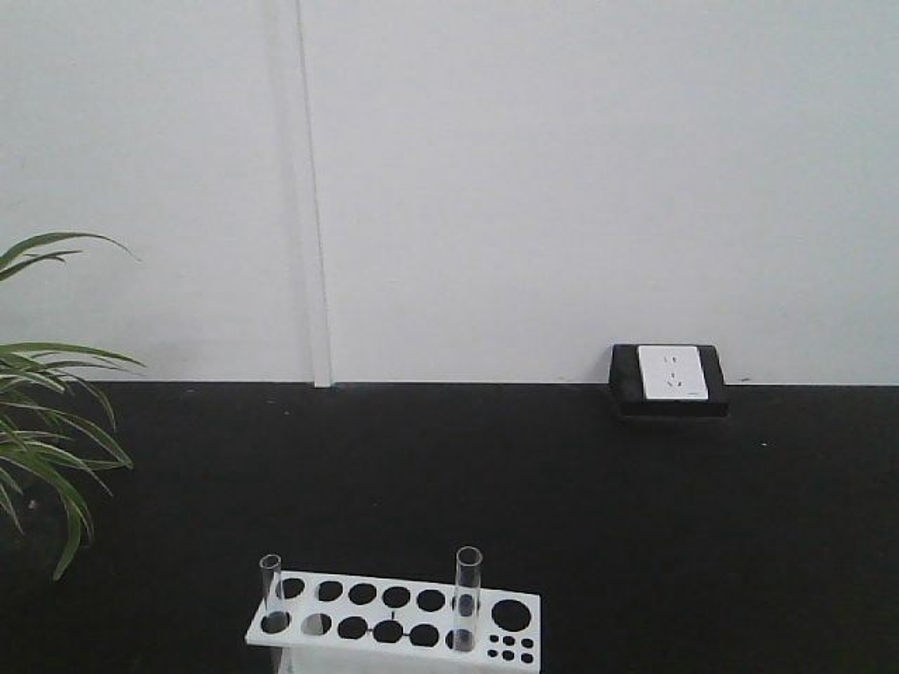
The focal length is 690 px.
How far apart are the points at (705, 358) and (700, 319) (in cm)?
5.9
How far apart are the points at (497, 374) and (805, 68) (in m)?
0.57
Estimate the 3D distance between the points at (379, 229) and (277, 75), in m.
0.23
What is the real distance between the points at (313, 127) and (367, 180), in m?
0.10
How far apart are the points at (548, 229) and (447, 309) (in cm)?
18.6
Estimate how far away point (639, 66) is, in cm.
86.9
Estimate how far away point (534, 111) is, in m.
0.89
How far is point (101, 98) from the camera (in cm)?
89.2
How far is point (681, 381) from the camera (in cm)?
97.2
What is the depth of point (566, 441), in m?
0.92
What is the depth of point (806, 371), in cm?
103.7
